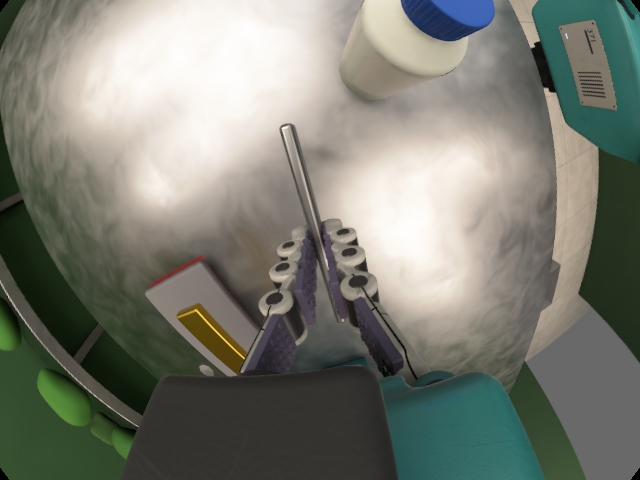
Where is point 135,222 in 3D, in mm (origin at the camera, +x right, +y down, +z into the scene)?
(-226, -21, 228)

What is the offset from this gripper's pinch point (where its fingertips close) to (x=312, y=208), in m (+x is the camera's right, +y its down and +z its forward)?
(-0.005, -0.024, -0.011)

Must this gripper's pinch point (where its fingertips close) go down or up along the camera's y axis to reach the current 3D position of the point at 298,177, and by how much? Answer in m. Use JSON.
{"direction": "up", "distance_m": 0.041}

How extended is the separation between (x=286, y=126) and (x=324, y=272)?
95 millimetres

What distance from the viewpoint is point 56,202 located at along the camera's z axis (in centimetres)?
20.5

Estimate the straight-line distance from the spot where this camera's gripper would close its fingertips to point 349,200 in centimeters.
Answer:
9.2

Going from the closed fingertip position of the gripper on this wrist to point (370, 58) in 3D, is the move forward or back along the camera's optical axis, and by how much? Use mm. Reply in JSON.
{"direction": "back", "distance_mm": 58}

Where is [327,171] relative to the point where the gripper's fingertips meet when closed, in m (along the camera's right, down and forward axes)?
(0.007, -0.069, 0.063)

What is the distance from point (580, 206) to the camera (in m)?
1.097

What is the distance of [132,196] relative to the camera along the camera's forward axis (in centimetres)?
21.4

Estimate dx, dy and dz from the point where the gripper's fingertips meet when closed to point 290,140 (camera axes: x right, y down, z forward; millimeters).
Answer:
(-16, -60, -29)

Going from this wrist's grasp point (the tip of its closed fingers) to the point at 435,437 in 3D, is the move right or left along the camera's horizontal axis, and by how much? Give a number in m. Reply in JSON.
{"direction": "right", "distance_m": 0.018}

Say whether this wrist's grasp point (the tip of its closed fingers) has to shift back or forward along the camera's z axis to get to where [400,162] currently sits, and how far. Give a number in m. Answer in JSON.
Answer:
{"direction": "forward", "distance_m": 0.059}

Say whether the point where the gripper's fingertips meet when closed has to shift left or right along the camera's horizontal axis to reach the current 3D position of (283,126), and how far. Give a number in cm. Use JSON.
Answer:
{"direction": "left", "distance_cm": 2.0}

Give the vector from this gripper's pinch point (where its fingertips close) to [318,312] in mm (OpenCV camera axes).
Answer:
(-2, 85, 138)

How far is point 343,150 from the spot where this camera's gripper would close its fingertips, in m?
0.105

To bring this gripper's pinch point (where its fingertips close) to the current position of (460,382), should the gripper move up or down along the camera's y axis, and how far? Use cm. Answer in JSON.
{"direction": "down", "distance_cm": 2.1}

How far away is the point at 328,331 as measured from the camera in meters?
0.304
